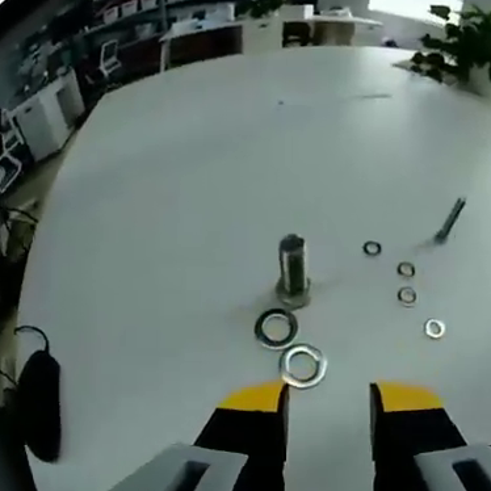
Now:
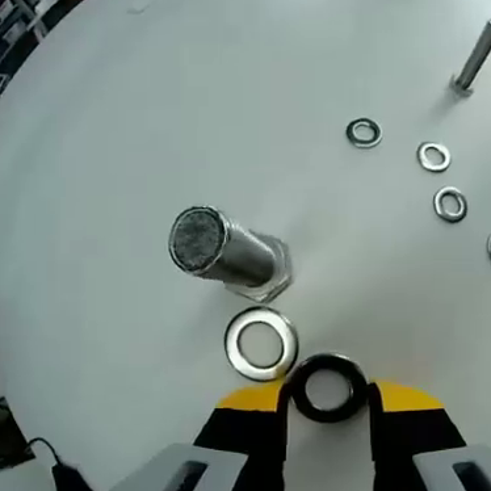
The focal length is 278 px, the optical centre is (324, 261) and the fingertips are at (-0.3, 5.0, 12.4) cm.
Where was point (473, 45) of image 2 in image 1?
[450, 211]
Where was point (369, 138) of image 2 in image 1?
[374, 252]
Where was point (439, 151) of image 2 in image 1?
[412, 268]
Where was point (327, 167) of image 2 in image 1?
[346, 259]
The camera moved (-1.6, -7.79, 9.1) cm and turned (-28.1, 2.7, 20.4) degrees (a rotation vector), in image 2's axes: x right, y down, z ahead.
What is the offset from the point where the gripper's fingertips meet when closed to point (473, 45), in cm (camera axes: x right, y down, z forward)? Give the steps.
Same point in image 1: (450, 211)
Lens distortion: too large to triangulate
Depth by eye ≈ 15.1 cm
Right of the camera ≈ 12.2 cm
Down from the camera ≈ -17.7 cm
Offset = (right, down, depth) - fingertips = (12.2, -17.7, 15.1) - (-0.3, 5.0, 12.4) = (12.5, -22.7, 2.7) cm
Between the fingers? no
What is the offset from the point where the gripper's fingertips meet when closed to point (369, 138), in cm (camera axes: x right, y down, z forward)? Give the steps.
Same point in image 1: (374, 252)
Lens distortion: too large to triangulate
Depth by eye ≈ 13.9 cm
Right of the camera ≈ 2.4 cm
Down from the camera ≈ -6.6 cm
Offset = (right, down, depth) - fingertips = (2.4, -6.6, 13.9) - (-0.3, 5.0, 12.4) = (2.7, -11.6, 1.5) cm
Between the fingers? no
